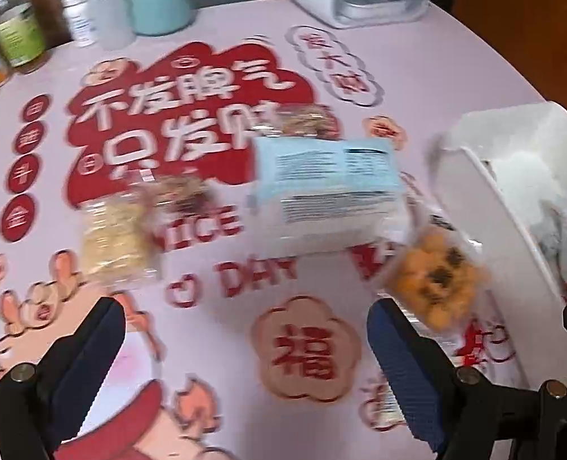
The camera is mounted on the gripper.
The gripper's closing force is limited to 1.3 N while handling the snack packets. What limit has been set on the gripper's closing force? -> The closing force is limited to 1.3 N.
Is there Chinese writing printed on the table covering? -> Yes, in several places.
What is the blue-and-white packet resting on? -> The blue-and-white packet is on the table with the red patterned covering.
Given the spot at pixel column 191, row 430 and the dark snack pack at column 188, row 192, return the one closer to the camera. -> The closer one is the spot at pixel column 191, row 430.
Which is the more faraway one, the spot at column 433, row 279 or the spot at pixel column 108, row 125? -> The spot at pixel column 108, row 125 is deeper.
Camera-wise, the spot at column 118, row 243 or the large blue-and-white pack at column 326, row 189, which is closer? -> Pretty sure it's the spot at column 118, row 243.
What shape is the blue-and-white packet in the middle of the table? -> Rectangular
